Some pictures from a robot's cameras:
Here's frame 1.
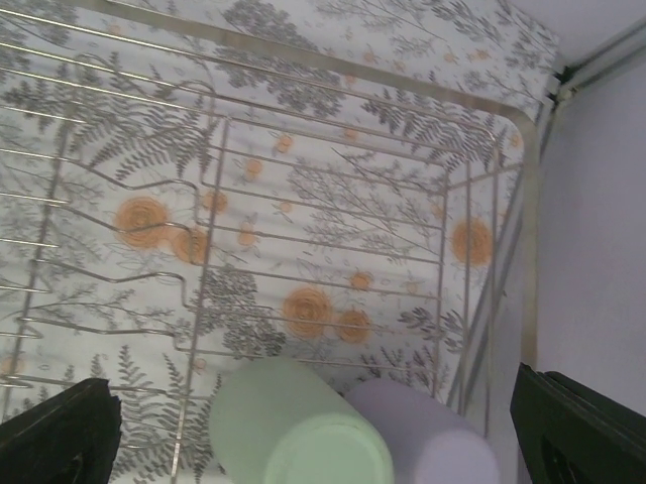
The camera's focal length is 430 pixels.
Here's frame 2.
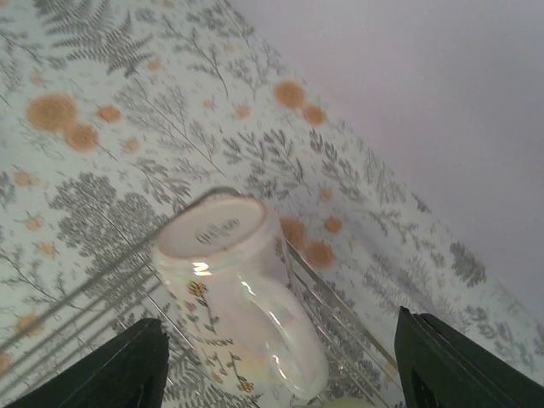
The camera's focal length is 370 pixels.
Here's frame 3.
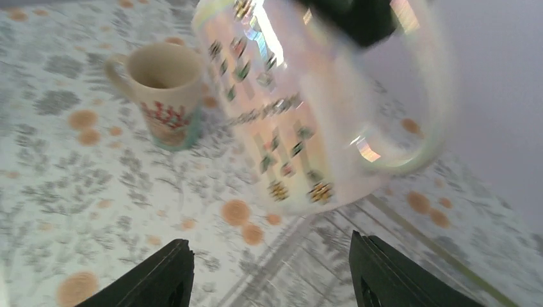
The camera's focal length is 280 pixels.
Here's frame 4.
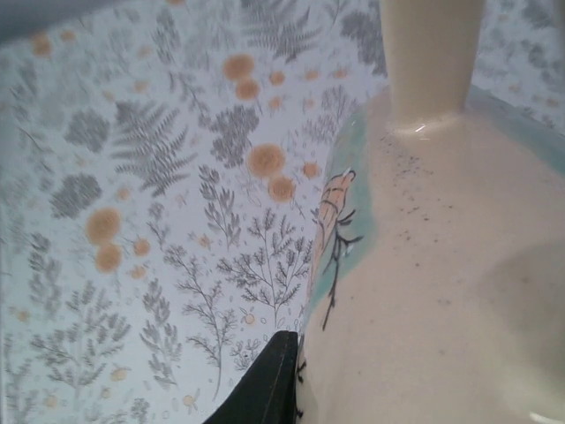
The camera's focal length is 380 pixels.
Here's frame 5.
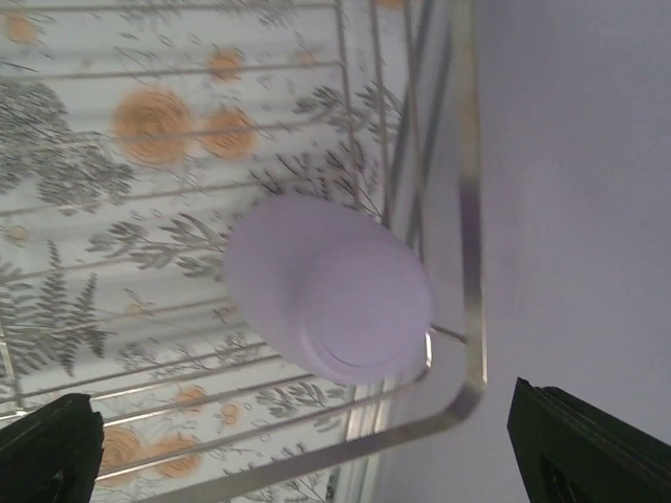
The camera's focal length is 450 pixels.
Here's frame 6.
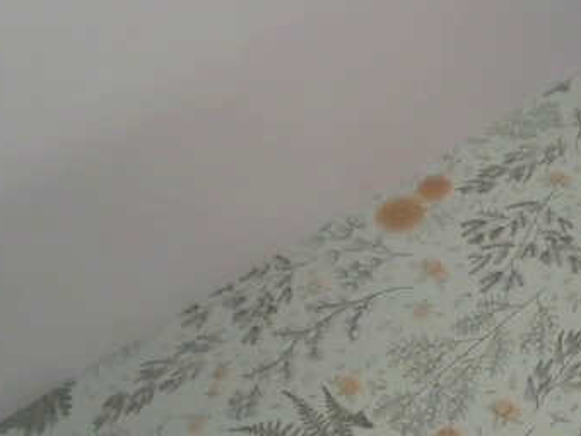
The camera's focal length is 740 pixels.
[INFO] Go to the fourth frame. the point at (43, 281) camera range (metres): 0.431
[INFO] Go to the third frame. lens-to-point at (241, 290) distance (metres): 0.340
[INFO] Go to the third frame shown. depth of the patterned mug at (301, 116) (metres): 0.123
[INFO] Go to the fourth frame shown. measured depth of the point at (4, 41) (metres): 0.645
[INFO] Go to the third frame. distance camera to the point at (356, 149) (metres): 0.126
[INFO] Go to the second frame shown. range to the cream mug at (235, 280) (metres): 0.213
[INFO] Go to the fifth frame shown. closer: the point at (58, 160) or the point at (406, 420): point at (58, 160)
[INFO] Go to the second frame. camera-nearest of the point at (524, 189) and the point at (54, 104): point at (524, 189)
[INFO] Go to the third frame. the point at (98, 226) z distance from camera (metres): 0.353
